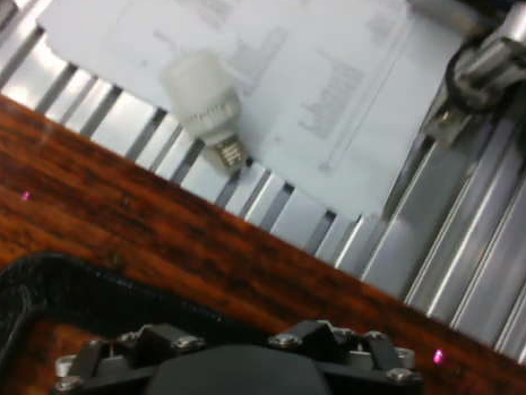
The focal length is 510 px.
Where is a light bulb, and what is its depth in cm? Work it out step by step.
Location: (196, 82)
Edge pixels: (186, 54), (232, 171)
Apparent size = sqrt((232 - 186)^2 + (171 - 54)^2) = 126 px
True size: about 9.5 cm
Depth = focal length * true size / apparent size = 510 * 9.5 / 126 = 38.5 cm
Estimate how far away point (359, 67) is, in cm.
42.9
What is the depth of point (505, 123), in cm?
43.2
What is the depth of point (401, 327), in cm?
39.3
